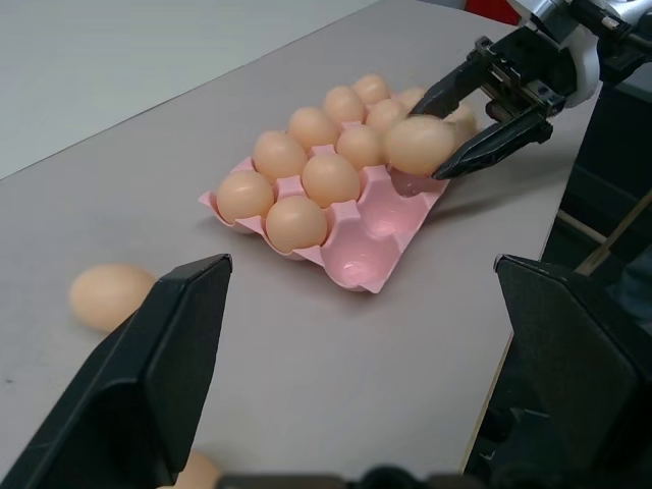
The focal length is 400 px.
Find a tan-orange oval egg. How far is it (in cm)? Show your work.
Pixel: (246, 194)
Endpoints: (216, 201), (272, 189)
Span in the image = √((272 − 216)² + (201 − 189)²) = 57 px
Actual span ≈ 3.6 cm
Depth = focal length × actual span / span in the image = 400 × 3.6 / 57 = 25.3 cm
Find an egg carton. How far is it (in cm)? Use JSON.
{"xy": [372, 228], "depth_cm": 27.6}
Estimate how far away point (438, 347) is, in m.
0.232
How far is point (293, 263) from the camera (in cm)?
27.1
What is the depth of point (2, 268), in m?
0.244
